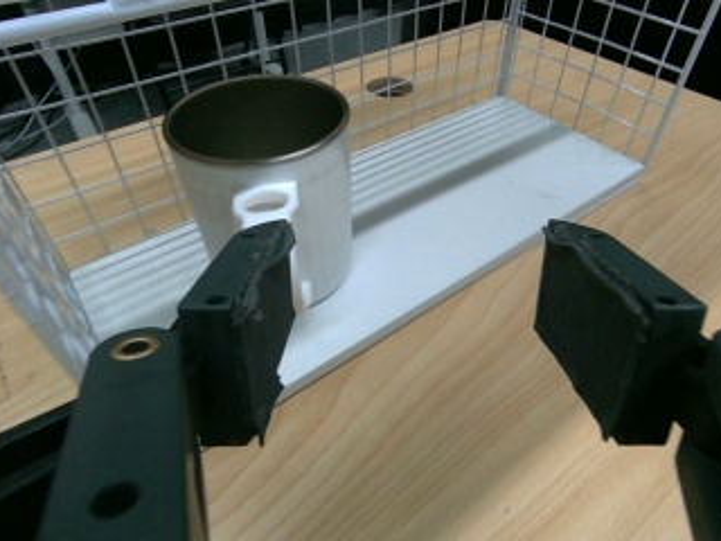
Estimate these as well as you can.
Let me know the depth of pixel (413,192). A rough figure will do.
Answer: Around 14 inches
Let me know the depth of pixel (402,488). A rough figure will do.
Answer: Around 9 inches
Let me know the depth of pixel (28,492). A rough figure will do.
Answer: Around 3 inches
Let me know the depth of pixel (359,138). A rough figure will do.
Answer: Around 17 inches
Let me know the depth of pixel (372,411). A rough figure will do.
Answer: Around 10 inches
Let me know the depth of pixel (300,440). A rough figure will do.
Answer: Around 9 inches
